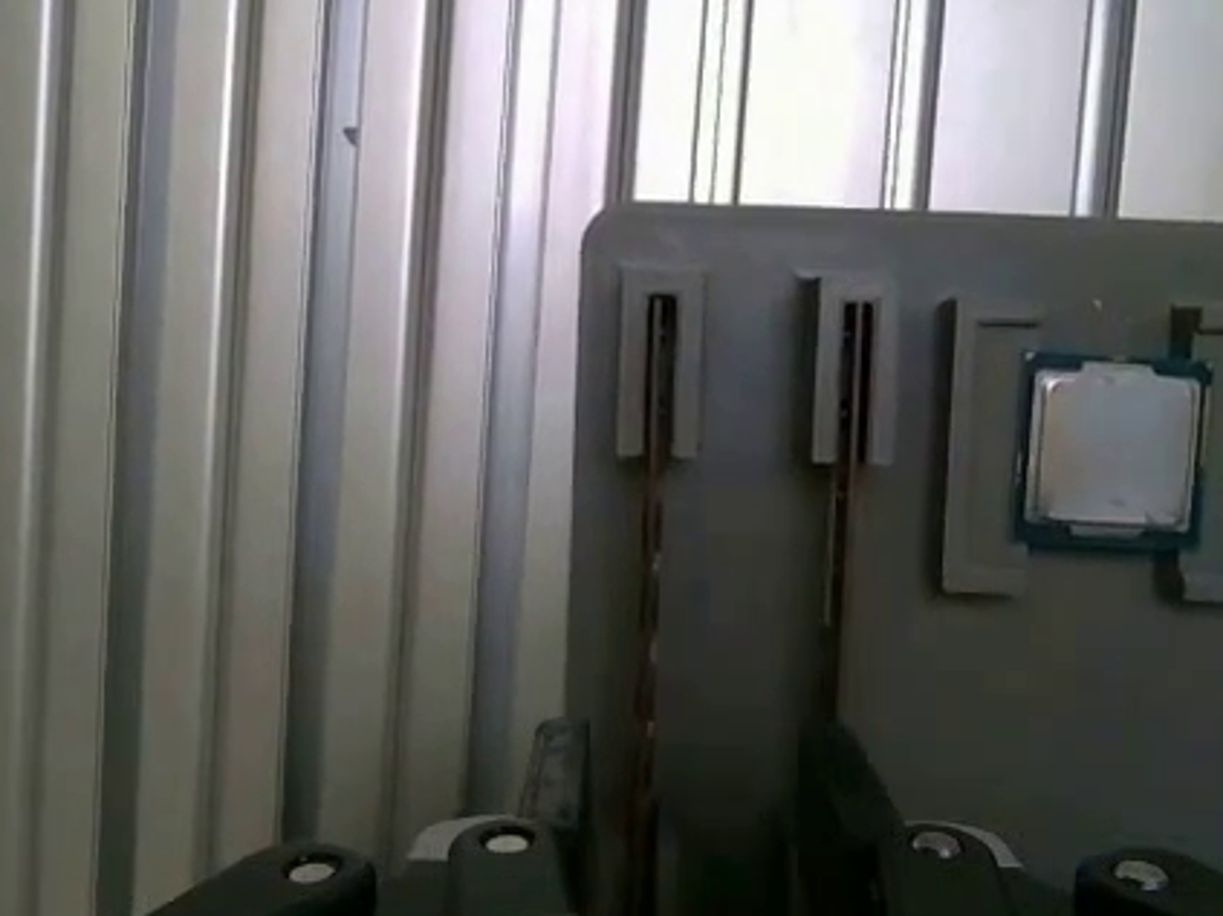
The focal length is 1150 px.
I need the width of the square silver processor located at x=1117, y=429. Measure in inches. Leave out the unit.
Answer:
1.3
From the camera, how far is the grey plastic holder plate located at x=1079, y=703, in inches? Leave out the unit.
Answer:
9.1
How far is the square silver processor located at x=1117, y=429 from me, looking through this camera, in inches? Leave out the unit.
Answer:
8.5
